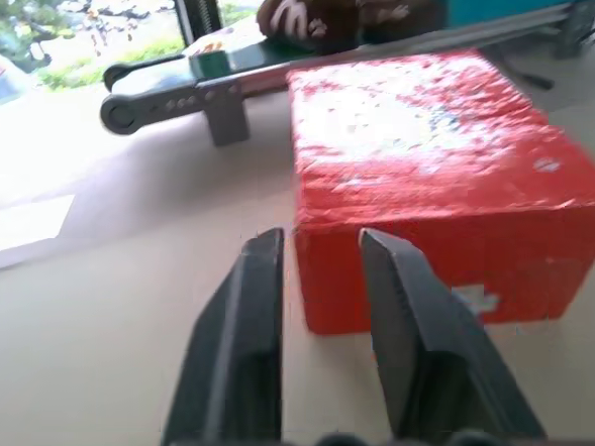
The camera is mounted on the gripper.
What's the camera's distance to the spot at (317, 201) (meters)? 0.178 m
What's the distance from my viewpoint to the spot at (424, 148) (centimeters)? 20.4 cm
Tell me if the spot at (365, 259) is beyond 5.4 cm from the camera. Yes
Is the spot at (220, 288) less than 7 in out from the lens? Yes
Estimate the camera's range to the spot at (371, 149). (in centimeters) 20.8 cm
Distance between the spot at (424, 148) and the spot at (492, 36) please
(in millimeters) 345 mm
